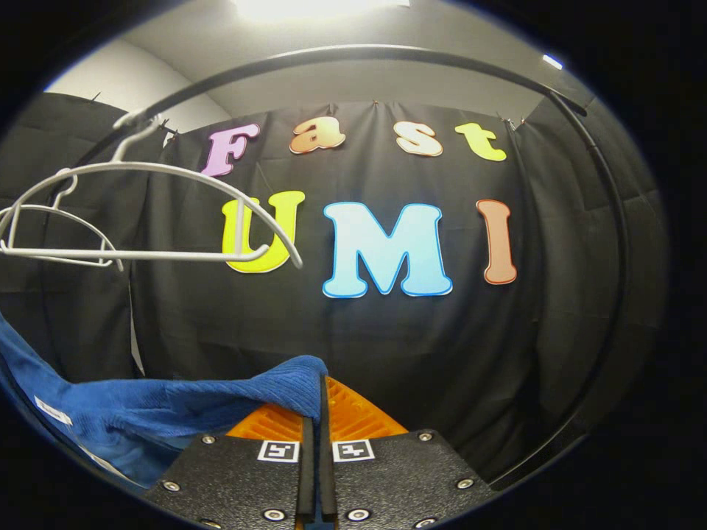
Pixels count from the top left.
How far away does point (512, 313) sit from the point where this was shot (inches)?
23.5in
Which one is deeper in the image, point (499, 294) or point (275, 168)?
point (275, 168)
Checking: how far is point (144, 284) from my camera right now (inches)?
24.9in
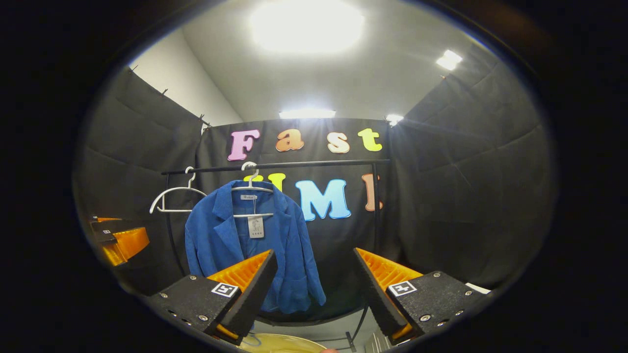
How far away does point (316, 240) sit from the point where this was shot (inches)?
36.4in
Which one is deeper in the image, point (306, 252) or point (389, 169)?
point (389, 169)
Checking: how far is point (279, 281) from my camera right now (inches)?
17.2in
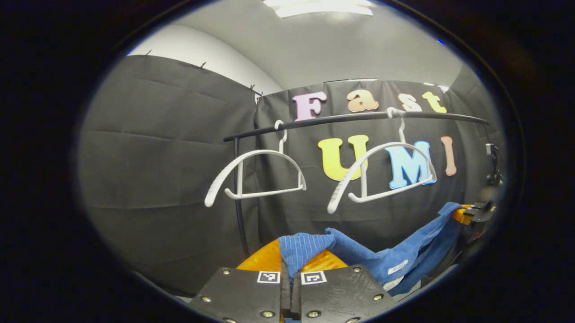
How far away does the black rail at (350, 117) sit from the point where this was shot (inches)?
11.3in
Which one is deeper in the image, point (313, 207) or point (360, 64)?
point (360, 64)
Checking: how far is point (369, 225) from my camera right now (inches)?
24.7in
